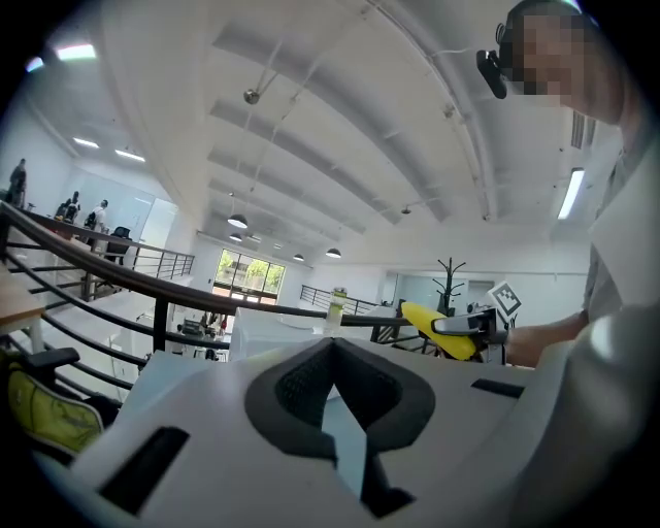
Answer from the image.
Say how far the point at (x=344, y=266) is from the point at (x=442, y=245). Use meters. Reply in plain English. Measured point to point, the point at (x=344, y=266) and the point at (x=442, y=245) are 3.56 m apart.
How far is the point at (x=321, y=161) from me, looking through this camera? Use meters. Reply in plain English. The estimated depth of the point at (x=321, y=161) from the camera is 3.07 m.
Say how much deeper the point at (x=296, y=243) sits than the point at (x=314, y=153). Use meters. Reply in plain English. Depth-wise, the point at (x=296, y=243) exceeds the point at (x=314, y=153) by 3.75 m.
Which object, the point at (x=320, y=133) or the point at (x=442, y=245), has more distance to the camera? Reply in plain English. Between the point at (x=320, y=133) and the point at (x=442, y=245), the object deeper in the scene is the point at (x=442, y=245).
